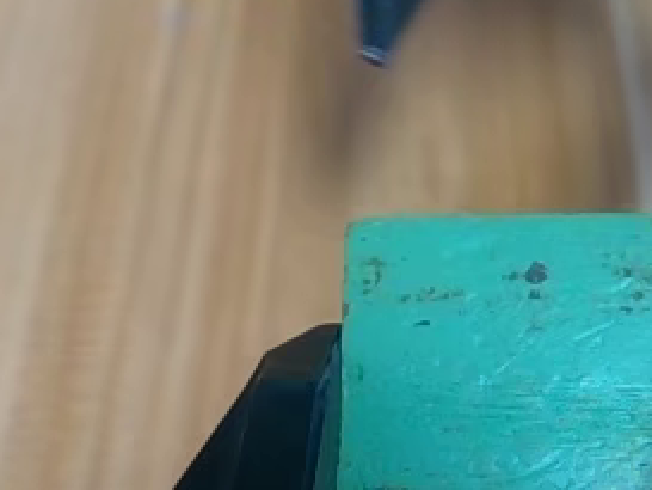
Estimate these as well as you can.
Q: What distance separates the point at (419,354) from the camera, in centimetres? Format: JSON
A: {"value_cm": 10.9}
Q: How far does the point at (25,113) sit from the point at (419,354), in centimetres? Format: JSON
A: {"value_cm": 22.3}
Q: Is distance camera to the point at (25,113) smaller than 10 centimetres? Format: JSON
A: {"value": false}
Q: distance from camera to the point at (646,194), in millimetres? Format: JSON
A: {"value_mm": 256}
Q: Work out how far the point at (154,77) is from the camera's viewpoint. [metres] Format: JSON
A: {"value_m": 0.305}
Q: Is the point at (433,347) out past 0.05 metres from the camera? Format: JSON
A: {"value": true}
